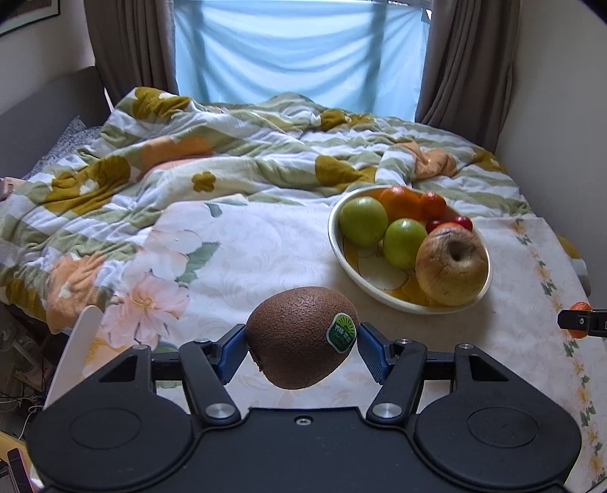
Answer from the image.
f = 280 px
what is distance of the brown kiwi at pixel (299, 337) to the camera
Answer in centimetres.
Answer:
It's 11.7 cm away.
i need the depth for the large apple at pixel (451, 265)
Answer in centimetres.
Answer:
Its depth is about 21.4 cm.
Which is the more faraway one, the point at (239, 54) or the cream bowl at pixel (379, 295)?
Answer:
Looks like the point at (239, 54).
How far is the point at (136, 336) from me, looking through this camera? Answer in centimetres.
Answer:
About 24.1 cm.
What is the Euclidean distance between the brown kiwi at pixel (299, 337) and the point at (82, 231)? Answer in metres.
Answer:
I get 0.782 m.
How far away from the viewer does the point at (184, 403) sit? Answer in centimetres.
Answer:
20.1 cm from the camera.
